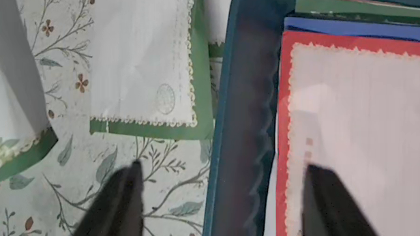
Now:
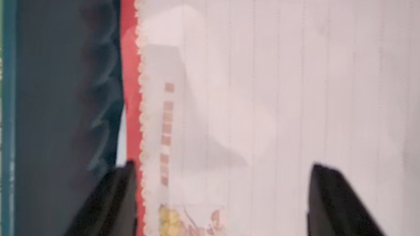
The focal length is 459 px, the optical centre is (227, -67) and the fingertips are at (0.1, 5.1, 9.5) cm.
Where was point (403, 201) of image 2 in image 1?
out of view
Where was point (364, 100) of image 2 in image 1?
out of view
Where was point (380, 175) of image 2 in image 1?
out of view
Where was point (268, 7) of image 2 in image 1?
[380, 90]
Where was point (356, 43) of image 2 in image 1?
out of view
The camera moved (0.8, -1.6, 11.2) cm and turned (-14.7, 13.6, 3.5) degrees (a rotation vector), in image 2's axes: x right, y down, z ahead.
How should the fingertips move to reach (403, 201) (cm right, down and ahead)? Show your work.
Match in image 1: out of view, so can't triangulate
Depth ~ 16.0 cm
Right of the camera ~ 6.1 cm
Down from the camera ~ 8.7 cm
From the fingertips = (right, down, depth) - fingertips = (6.1, 8.7, 16.0) - (0.1, 5.1, 9.5) = (6.0, 3.6, 6.5) cm
Is that point where the fingertips would close? no
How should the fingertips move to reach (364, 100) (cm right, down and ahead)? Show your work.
Match in image 1: out of view, so can't triangulate
Depth ~ 16.1 cm
Right of the camera ~ 4.8 cm
Down from the camera ~ 5.5 cm
From the fingertips = (right, down, depth) - fingertips = (4.8, 5.5, 16.1) - (0.1, 5.1, 9.5) = (4.7, 0.4, 6.6) cm
Is that point where the fingertips would close? no
